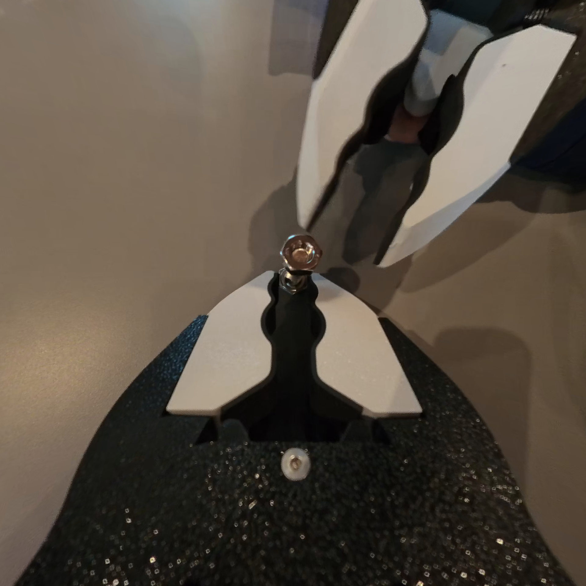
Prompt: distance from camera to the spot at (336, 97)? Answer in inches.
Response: Looks like 3.7 in.

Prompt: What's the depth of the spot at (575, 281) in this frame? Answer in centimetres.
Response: Somewhere near 16.9 cm.

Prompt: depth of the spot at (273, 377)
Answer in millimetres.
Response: Its depth is about 72 mm.

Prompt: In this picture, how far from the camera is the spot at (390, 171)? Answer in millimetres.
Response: It's roughly 178 mm from the lens.

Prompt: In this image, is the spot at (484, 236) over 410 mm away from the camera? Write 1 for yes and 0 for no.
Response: 0

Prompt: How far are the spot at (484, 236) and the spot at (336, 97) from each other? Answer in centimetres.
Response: approx 14.5 cm

